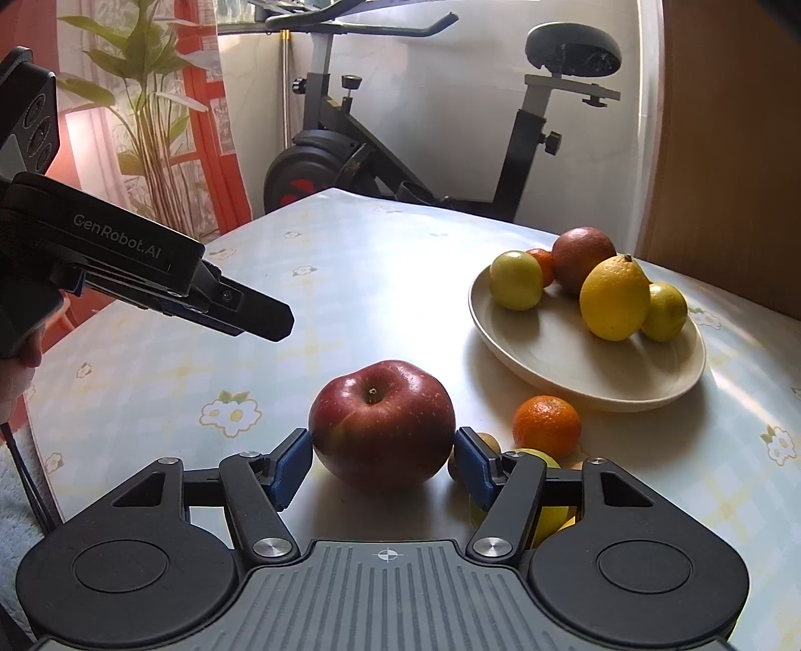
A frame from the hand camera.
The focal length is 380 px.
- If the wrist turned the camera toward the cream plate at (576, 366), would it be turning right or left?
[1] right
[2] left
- 1
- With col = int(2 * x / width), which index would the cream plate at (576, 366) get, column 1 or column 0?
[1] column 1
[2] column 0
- 1
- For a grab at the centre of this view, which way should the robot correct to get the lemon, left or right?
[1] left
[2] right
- 2
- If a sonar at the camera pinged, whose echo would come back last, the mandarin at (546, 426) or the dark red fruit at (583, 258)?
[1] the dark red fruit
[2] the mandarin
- 1
